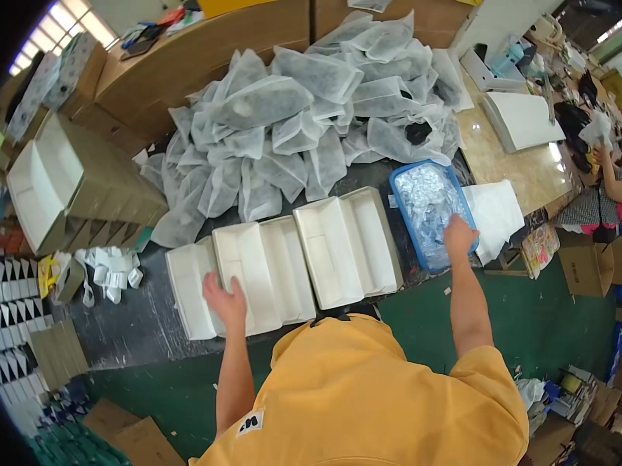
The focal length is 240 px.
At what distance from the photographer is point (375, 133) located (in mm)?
707

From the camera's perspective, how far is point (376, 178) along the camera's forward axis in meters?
0.765

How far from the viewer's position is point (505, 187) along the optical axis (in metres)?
0.695

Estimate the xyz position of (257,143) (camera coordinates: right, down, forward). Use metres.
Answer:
(-0.155, -0.252, 0.630)

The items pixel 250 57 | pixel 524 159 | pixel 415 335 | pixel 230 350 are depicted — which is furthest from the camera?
pixel 415 335

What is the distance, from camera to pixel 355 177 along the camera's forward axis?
785 millimetres

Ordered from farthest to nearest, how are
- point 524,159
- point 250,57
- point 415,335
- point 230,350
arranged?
1. point 415,335
2. point 524,159
3. point 250,57
4. point 230,350

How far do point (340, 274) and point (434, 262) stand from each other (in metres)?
0.298

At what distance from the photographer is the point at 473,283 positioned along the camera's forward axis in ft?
1.421

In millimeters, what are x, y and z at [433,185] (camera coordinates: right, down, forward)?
(366, -148, 643)

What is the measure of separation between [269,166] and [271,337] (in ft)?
1.753

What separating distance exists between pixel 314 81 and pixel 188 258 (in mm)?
688

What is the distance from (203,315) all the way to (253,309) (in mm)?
211

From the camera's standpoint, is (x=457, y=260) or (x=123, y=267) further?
(x=123, y=267)

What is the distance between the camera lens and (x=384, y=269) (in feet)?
2.426

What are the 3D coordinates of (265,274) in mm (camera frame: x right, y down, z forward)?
(-132, 118, 674)

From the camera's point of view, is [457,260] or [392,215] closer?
[457,260]

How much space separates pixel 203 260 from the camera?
73.1 cm

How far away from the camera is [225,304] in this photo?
52.3 cm

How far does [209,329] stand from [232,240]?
33.1cm

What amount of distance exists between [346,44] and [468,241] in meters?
0.701

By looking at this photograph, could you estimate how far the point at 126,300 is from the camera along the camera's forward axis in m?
0.797

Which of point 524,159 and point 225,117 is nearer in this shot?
point 225,117
